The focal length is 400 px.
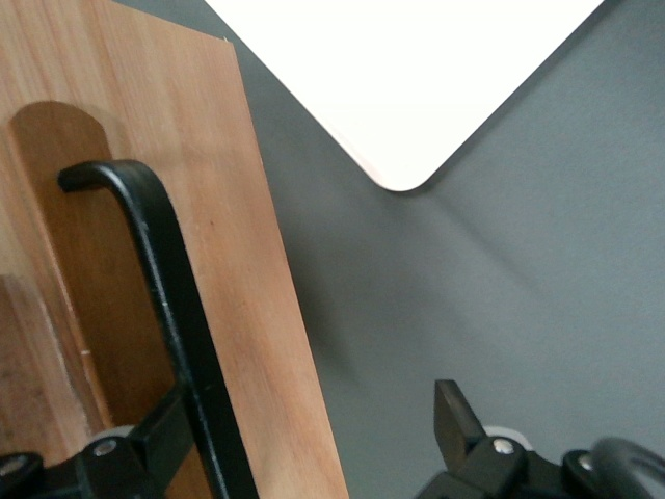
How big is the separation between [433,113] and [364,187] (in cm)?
8.8

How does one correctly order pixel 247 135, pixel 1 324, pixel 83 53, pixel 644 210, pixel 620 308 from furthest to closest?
pixel 620 308 → pixel 644 210 → pixel 247 135 → pixel 83 53 → pixel 1 324

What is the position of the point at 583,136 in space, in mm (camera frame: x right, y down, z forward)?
(176, -81, 285)

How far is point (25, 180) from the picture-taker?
0.393 feet

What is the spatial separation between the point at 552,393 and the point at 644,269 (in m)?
0.13

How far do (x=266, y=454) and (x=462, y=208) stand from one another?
240mm

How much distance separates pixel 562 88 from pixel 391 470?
40.3cm

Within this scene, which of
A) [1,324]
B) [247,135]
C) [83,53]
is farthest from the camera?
[247,135]

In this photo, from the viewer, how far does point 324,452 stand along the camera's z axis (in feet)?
0.76

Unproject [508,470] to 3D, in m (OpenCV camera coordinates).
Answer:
(0.037, 0.048, 0.086)

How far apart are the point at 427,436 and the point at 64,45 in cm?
41.8

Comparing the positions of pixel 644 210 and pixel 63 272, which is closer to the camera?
pixel 63 272

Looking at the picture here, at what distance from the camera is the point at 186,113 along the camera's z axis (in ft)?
0.59

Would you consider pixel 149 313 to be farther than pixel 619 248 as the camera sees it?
No

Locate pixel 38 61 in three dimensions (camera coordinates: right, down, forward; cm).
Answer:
(-9.7, -6.1, 12.9)

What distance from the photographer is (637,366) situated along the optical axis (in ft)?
1.00

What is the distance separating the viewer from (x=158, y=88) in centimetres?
16.8

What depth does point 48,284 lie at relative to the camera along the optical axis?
12.2 centimetres

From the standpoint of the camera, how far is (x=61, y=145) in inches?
5.12

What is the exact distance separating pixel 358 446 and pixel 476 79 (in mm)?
390

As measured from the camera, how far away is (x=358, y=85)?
34.5 cm

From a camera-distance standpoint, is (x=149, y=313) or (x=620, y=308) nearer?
(x=149, y=313)

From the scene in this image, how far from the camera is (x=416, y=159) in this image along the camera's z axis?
339 mm
